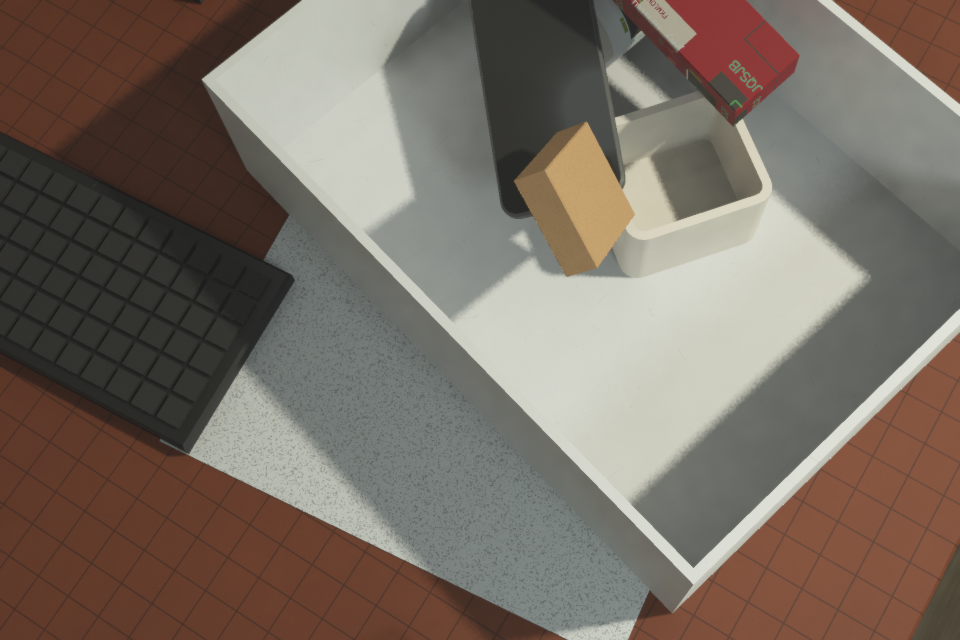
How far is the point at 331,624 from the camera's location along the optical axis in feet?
2.489

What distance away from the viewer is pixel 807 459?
656 mm

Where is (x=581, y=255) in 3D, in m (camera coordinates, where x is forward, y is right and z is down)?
(0.713, 0.057, -0.036)

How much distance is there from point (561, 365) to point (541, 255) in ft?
0.248

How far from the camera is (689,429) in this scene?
0.784 m

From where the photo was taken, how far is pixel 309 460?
0.792 m

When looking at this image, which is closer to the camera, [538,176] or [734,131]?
[538,176]

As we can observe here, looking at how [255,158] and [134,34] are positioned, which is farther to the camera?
[134,34]

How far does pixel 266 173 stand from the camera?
80.5 cm

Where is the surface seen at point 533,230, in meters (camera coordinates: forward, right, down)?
(0.834, 0.035, -0.058)

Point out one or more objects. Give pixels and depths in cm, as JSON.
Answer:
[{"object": "box", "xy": [575, 199], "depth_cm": 71.0}]

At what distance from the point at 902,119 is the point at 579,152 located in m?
0.201

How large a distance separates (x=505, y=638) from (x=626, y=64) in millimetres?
390

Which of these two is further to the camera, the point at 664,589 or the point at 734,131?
the point at 734,131

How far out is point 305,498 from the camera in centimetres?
78.4

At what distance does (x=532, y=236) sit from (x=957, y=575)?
80.0cm

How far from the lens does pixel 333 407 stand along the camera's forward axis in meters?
0.803

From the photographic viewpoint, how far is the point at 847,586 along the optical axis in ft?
2.462
